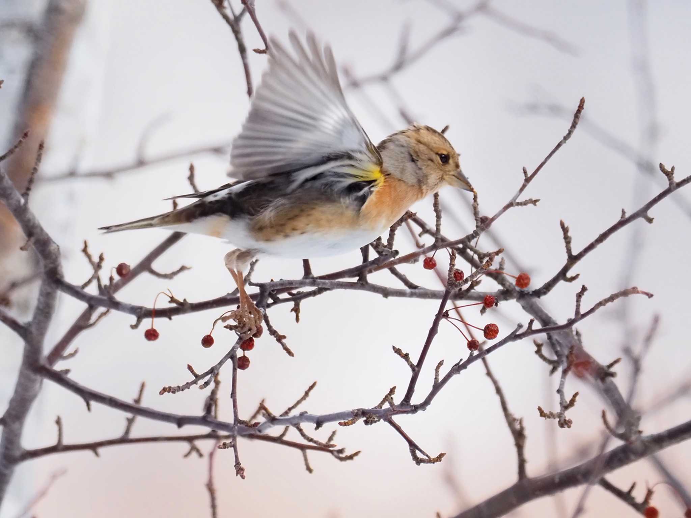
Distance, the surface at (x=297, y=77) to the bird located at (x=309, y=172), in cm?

4.5

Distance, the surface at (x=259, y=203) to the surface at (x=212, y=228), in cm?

2.2

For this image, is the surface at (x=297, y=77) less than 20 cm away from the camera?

nope

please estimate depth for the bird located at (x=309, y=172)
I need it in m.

0.368

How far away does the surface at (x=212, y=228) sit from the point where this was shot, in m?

0.387

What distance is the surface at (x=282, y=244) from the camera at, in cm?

38.0

